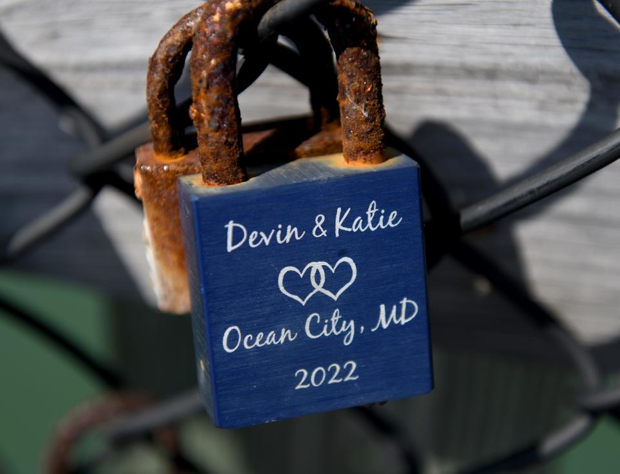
1. distance from camera to the padlock shackle at (167, 81)? (Unit: millimetres) No need to be exact.
194
